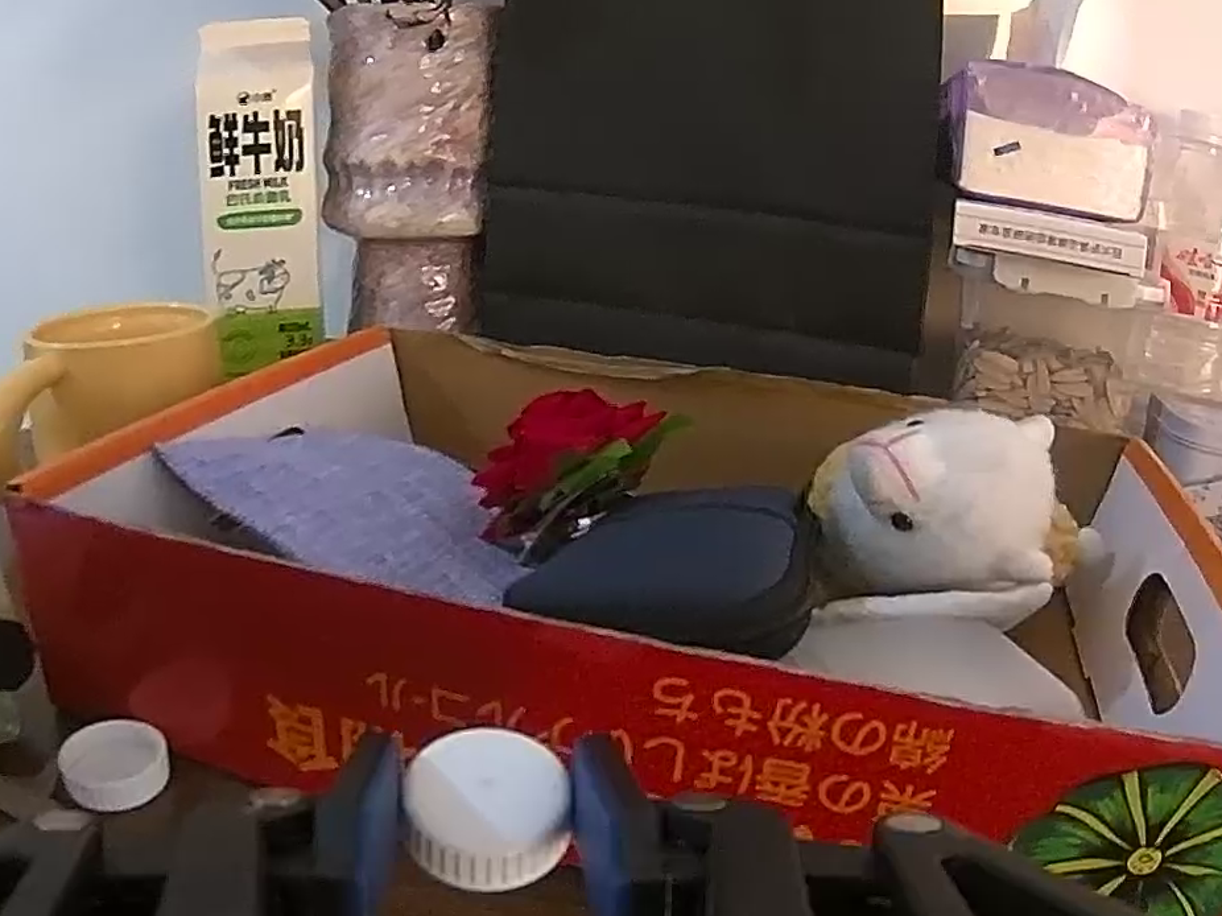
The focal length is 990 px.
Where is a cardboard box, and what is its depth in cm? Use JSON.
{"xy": [1181, 804], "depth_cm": 15.1}
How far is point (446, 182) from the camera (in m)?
0.57
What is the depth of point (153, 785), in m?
0.24
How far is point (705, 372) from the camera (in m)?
0.39
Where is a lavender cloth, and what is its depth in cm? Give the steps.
Position in the image: (360, 506)
Endpoints: (157, 454), (479, 535)
Apparent span = √((479 − 157)² + (535 − 454)²) = 332 px
Actual span ≈ 10.5 cm
Depth = focal length × actual span ÷ apparent span = 990 × 10.5 ÷ 332 = 31.3 cm
